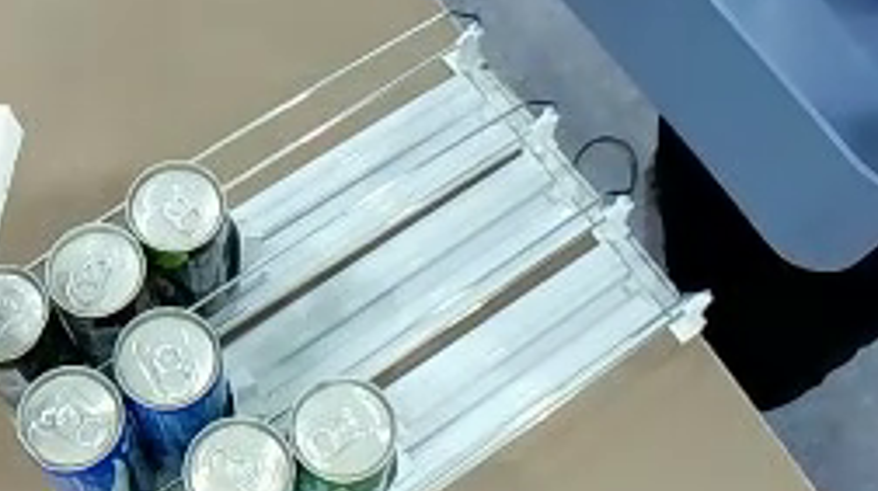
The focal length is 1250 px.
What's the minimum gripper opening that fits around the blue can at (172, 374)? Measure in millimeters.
48 mm
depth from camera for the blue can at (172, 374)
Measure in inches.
23.1 in
